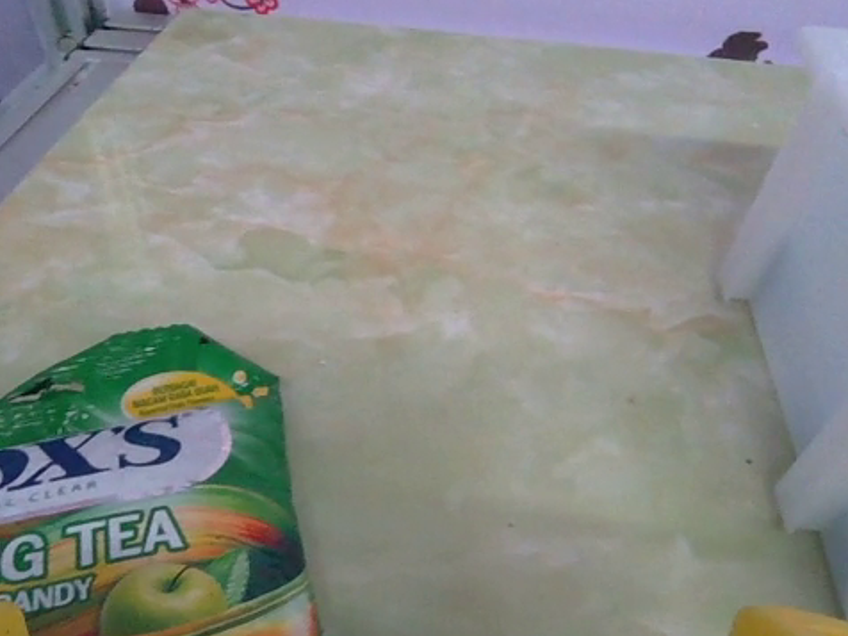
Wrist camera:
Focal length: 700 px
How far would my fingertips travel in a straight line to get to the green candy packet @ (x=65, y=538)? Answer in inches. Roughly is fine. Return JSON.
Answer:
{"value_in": 3}
